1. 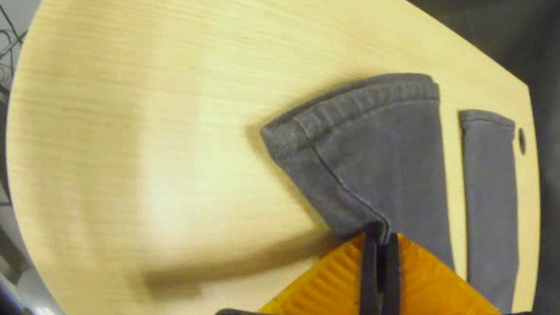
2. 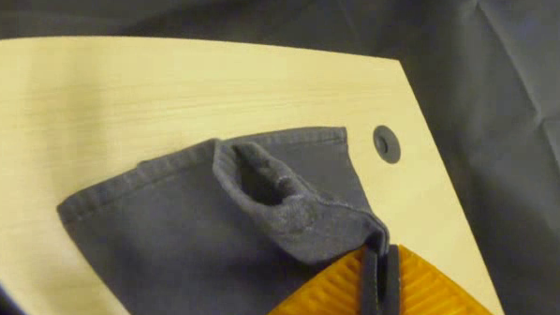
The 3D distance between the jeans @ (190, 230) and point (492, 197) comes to 0.68 m.
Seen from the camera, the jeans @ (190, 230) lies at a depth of 0.23 m.
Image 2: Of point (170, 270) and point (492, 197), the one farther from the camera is point (492, 197).
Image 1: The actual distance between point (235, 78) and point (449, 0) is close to 1.19 m.
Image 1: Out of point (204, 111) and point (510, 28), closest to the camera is point (204, 111).
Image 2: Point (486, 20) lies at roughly 0.56 m from the camera.
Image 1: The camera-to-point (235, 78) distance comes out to 0.17 m.
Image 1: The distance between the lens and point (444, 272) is 0.10 m.
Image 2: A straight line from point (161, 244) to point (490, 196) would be 0.71 m long.
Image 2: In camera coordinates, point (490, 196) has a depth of 0.59 m.
